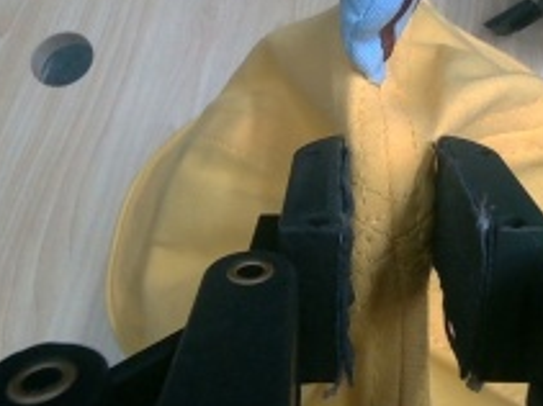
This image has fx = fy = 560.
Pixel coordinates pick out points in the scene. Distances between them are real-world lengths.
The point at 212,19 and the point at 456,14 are 201 millimeters apart.
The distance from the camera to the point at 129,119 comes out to 445 millimeters.
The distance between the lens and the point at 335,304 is 80 millimeters.
